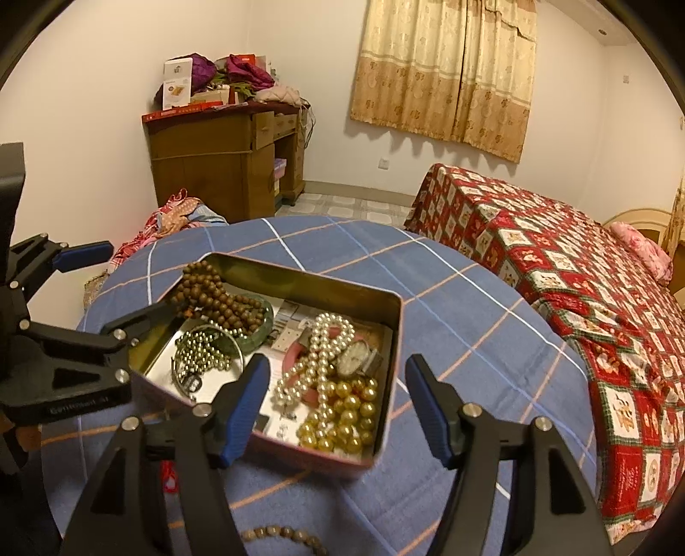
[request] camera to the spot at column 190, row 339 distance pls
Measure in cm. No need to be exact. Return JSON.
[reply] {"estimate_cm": 20}
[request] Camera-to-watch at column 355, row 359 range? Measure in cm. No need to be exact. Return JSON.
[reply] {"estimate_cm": 18}
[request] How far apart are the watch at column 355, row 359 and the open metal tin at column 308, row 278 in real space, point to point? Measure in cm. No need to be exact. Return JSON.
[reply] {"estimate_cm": 9}
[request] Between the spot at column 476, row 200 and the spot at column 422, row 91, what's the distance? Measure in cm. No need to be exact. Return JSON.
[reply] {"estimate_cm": 147}
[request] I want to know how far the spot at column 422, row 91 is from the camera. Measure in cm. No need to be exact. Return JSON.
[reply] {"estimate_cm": 148}
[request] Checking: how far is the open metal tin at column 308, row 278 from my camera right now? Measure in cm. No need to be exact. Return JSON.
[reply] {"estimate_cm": 24}
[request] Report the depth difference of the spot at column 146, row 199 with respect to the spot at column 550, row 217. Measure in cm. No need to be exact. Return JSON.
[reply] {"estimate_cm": 24}
